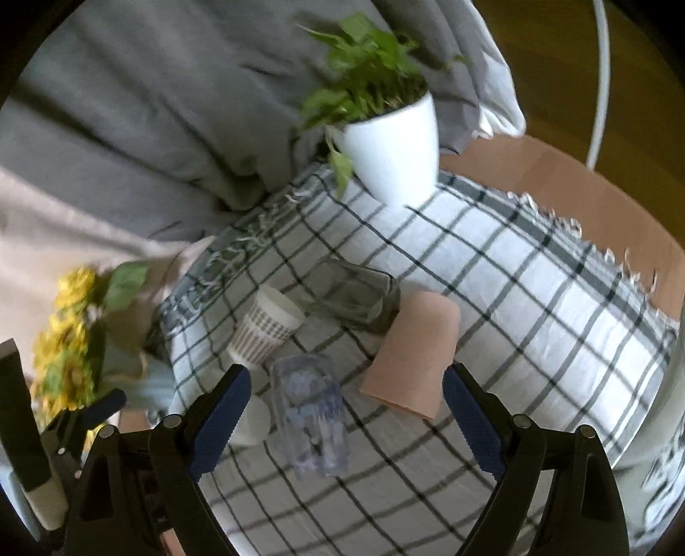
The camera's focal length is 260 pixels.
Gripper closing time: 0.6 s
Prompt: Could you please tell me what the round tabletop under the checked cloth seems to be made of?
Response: Wood

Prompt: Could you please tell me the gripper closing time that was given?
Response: The gripper closing time given is 0.6 s.

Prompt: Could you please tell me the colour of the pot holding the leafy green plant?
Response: The plant pot is white.

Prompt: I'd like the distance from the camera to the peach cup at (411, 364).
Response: I'd estimate 8 in.

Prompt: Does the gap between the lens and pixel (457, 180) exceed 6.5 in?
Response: Yep

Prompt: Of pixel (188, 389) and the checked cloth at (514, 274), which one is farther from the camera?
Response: My answer is pixel (188, 389).

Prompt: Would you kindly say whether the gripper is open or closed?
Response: Open

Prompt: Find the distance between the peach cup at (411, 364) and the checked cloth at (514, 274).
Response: Best guess: 7 in.

